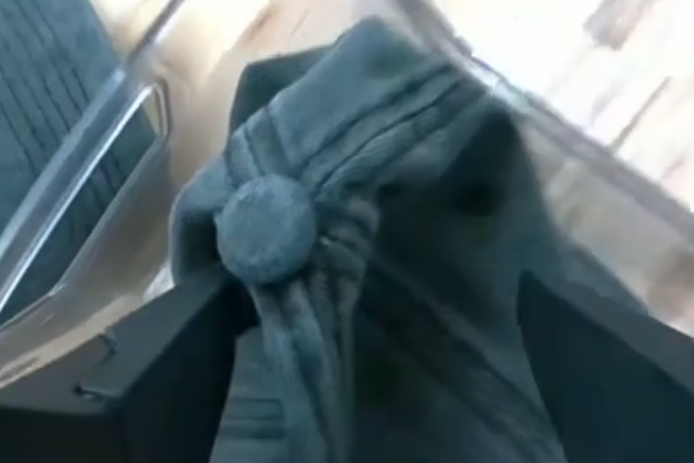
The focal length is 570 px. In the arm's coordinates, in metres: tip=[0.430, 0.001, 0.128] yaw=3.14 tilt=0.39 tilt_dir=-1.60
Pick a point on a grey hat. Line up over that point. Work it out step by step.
Grey hat: pixel (373, 191)
Spot straight below the gripper: (390, 290)
Error right in the picture ≈ -0.004 m
Error up in the picture ≈ 0.020 m
Picture right, in the arm's axes = (cos(yaw), sin(yaw)) = (cos(3.14), sin(3.14)) = (-1.000, 0.002)
Picture up, in the arm's axes = (-sin(yaw), cos(yaw)) = (-0.002, -1.000)
Move = error right · picture right + error up · picture up = -0.004 · (-1.000, 0.002) + 0.020 · (-0.002, -1.000) = (0.004, -0.020) m
Goal = tip + move = (0.430, 0.001) + (0.004, -0.020) = (0.434, -0.019) m
Distance to move = √(0.004² + (-0.020)²) = 0.02040 m
Lined up to begin with (within 0.02 m)? 0.02040 ≥ 0.02, so no
